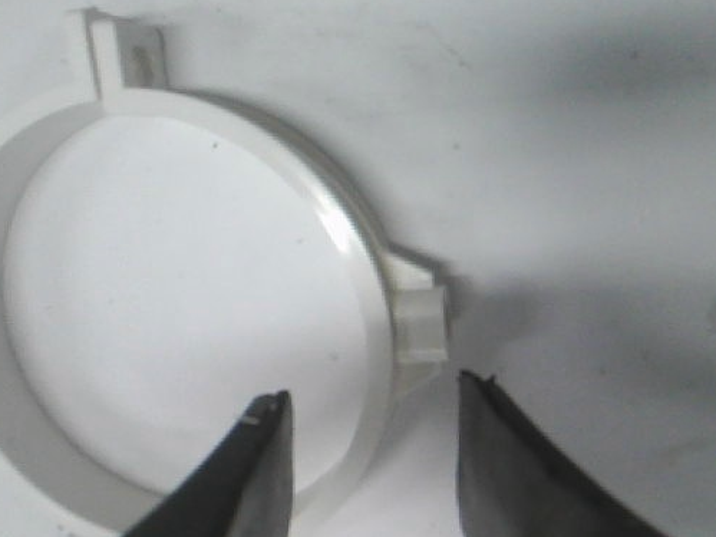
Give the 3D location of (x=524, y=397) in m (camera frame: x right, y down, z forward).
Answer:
(0.041, 0.031, 0.174)

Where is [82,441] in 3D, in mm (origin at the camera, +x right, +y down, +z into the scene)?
(-77, 48, 202)

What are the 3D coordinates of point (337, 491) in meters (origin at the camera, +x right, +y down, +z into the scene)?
(-0.005, 0.055, 0.178)

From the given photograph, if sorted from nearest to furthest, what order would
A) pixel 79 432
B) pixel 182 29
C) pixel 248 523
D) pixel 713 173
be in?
pixel 248 523, pixel 713 173, pixel 182 29, pixel 79 432

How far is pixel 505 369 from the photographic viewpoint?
0.569 feet

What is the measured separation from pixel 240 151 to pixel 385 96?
1.56 inches

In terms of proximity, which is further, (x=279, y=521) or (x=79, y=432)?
(x=79, y=432)

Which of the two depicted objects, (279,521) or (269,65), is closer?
(279,521)

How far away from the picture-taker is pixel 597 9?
0.15m

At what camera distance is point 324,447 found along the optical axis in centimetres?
18.8

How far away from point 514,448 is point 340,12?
115 mm

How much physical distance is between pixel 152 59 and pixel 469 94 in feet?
0.26

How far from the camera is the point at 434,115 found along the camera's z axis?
0.17 m

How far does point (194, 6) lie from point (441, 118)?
0.220ft

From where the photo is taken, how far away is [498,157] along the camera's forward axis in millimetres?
164

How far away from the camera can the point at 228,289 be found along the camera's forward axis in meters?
0.19

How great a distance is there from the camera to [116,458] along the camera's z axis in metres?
0.20

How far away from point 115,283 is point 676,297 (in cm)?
14.2

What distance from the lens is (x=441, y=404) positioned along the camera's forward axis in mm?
179

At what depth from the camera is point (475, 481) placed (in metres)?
0.10

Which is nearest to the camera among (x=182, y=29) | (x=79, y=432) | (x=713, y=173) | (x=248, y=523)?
(x=248, y=523)

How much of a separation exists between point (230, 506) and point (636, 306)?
4.54 inches

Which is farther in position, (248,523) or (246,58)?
(246,58)
